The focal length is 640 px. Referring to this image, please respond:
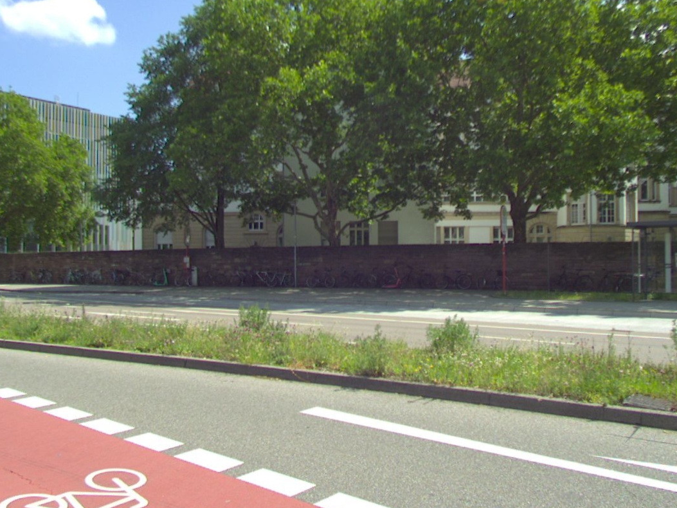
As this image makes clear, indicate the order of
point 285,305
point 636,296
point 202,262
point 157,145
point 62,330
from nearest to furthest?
1. point 62,330
2. point 636,296
3. point 285,305
4. point 157,145
5. point 202,262

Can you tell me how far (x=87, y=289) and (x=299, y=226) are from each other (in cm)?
1467

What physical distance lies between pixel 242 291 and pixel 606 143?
63.2ft

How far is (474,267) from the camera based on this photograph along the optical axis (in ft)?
103

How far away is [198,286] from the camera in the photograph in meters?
37.2

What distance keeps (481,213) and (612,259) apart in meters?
30.7

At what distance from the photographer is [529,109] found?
3200 centimetres

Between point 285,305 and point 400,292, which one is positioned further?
point 400,292

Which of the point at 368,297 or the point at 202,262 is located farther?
the point at 202,262

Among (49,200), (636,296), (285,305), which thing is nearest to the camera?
(636,296)

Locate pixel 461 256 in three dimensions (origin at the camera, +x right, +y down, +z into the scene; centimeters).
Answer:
(602, 13, 3155)

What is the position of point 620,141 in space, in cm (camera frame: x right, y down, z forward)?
(968, -375, 2237)

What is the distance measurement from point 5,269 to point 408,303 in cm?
3792

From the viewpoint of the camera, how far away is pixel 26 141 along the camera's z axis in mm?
48574

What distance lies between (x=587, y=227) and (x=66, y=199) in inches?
1720

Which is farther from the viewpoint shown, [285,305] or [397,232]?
[397,232]

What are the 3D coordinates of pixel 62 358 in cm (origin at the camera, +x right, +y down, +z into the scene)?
(-400, 147, 916)

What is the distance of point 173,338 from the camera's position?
9.81 metres

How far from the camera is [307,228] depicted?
4480 centimetres

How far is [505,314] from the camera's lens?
20.3 m

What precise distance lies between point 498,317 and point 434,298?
7.06 metres

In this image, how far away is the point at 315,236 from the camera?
147 ft

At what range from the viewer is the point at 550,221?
5949 centimetres
